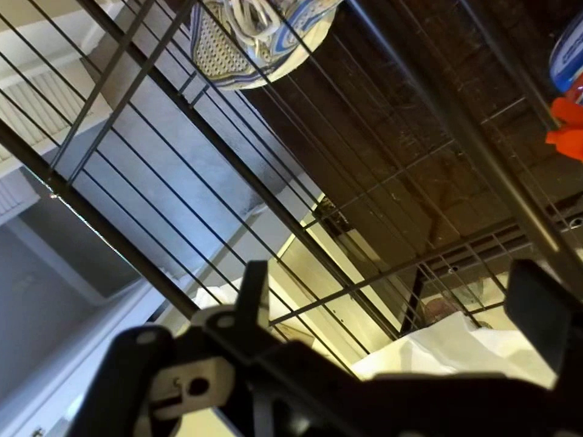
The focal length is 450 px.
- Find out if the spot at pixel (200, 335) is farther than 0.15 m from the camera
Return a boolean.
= false
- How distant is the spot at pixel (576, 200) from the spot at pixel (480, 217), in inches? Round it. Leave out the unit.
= 4
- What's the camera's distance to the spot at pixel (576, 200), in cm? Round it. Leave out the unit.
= 51
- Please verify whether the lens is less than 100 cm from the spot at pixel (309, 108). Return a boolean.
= true
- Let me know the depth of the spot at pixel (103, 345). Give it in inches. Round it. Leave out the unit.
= 85
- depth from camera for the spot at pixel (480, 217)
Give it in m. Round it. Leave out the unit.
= 0.59
